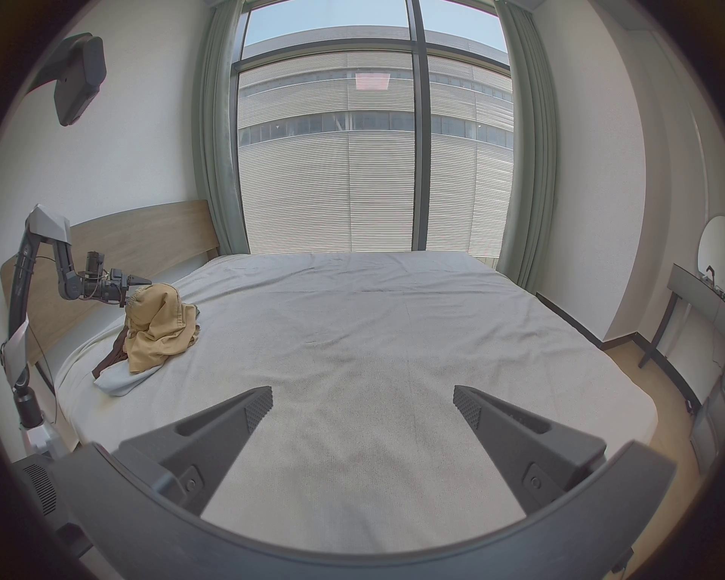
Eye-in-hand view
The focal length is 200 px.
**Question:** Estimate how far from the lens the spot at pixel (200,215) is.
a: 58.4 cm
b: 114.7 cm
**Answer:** b

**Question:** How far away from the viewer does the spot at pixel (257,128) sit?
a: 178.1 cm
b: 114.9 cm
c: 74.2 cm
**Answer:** b

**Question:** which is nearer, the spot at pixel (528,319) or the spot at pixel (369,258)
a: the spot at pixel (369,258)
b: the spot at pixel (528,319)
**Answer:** b

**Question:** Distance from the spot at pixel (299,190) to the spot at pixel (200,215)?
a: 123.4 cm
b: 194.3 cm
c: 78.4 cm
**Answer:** c

